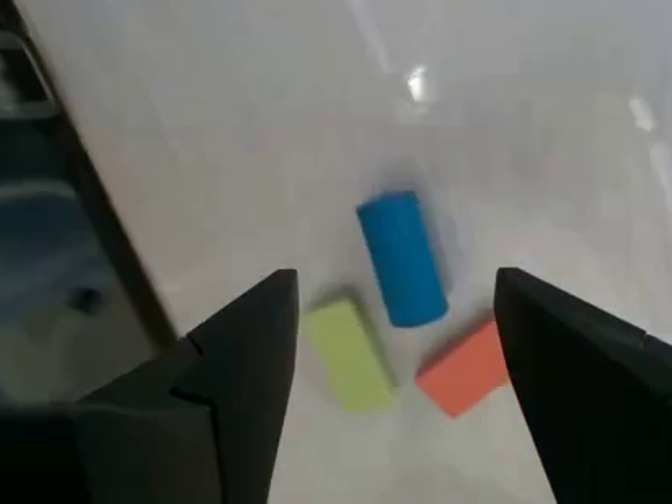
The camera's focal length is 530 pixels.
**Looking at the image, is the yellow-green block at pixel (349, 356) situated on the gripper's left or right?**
Left

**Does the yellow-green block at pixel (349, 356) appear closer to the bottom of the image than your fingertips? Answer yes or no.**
Yes

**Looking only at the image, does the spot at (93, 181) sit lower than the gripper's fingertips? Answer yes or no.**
No

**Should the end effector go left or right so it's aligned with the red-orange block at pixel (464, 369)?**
Right

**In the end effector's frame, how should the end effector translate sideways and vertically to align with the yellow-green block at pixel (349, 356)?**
Left: 0.015 m; down: 0.118 m

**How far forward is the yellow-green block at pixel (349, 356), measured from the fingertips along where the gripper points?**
About 0.143 m

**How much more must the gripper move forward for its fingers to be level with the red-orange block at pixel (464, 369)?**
About 0.135 m

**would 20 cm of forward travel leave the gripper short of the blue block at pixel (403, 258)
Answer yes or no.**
No

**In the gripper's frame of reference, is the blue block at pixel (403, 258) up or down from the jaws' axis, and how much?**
Down: 0.055 m

